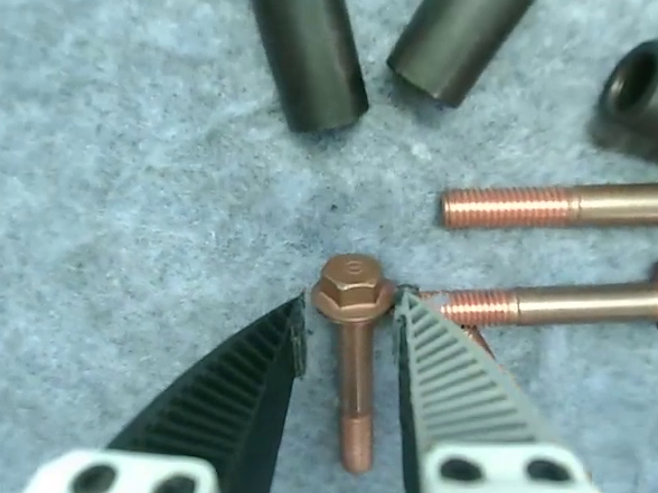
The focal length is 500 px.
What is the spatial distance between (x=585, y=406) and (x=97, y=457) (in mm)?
133

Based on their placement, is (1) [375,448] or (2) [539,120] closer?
(2) [539,120]

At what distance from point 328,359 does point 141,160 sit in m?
0.073

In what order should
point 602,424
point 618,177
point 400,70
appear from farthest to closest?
point 602,424, point 618,177, point 400,70

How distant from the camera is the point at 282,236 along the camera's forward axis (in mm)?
129

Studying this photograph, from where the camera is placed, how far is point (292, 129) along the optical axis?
108mm

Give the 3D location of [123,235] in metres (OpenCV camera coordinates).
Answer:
(-0.053, -0.003, 0.129)

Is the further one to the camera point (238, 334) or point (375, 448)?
point (375, 448)

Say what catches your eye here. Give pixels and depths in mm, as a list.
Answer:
- bolt [354,386]: 138 mm

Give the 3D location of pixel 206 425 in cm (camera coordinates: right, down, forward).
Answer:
(-2.1, 3.1, 8.8)

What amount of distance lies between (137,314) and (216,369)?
0.155 feet

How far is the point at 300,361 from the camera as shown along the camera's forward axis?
5.06 inches

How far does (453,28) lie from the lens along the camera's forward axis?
0.095 meters

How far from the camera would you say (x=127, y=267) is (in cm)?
13.3

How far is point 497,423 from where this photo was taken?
3.20 inches

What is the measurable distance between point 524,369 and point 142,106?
12.2 cm

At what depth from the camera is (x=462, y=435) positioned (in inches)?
3.14

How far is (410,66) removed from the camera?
99 mm
